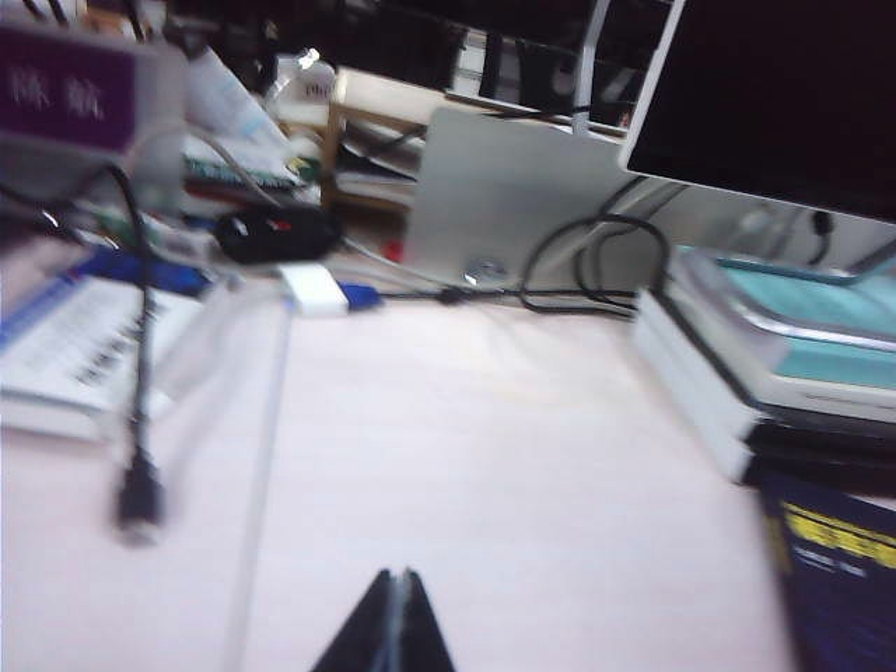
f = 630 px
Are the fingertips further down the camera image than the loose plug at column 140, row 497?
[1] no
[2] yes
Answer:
2
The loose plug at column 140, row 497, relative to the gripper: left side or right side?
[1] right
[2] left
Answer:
2
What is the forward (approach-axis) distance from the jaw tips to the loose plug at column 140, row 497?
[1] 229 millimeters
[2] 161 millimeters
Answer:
2
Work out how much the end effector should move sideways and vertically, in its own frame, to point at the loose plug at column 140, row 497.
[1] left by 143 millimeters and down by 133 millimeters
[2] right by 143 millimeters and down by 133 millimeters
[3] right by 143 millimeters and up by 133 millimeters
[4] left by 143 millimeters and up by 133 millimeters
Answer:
1
